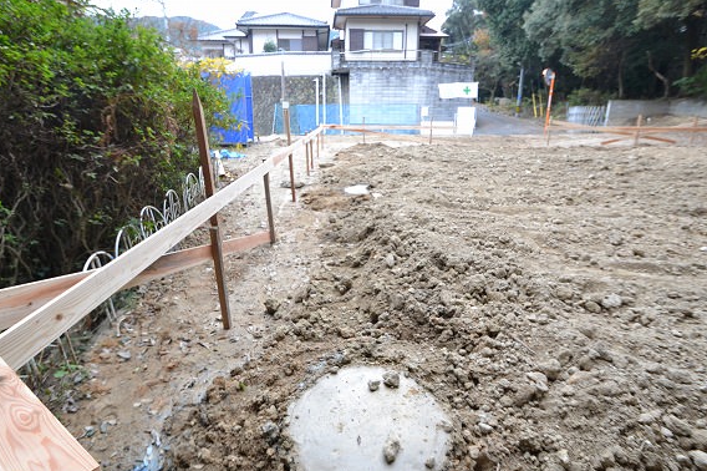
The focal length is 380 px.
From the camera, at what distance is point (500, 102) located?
103ft

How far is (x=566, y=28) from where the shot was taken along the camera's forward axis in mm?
15207

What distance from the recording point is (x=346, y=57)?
22.7 metres

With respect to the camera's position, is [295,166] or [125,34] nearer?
[125,34]

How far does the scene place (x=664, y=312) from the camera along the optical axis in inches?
84.4

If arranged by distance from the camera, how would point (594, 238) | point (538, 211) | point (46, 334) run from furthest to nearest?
1. point (538, 211)
2. point (594, 238)
3. point (46, 334)

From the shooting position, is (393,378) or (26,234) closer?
(393,378)

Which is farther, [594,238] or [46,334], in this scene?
[594,238]

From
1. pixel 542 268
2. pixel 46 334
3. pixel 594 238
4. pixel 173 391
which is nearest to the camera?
pixel 46 334

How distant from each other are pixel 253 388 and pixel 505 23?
2533cm

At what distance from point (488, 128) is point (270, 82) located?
12203 millimetres

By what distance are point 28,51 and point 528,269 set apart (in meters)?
3.52

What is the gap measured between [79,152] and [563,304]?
142 inches

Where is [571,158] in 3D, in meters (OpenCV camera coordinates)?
(4.24, -1.49, 7.11)

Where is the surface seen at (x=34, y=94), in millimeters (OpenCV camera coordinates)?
(-2039, -912, 2466)

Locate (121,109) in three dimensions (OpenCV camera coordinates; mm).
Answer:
(-1907, -1050, 3153)

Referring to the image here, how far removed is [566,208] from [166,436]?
14.1 feet

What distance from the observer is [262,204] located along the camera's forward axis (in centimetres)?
577

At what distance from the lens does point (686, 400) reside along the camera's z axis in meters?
1.53

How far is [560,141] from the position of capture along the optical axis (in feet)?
40.3

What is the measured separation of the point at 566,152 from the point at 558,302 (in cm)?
731

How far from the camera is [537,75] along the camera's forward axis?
26.5 m

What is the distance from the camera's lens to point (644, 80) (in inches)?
733
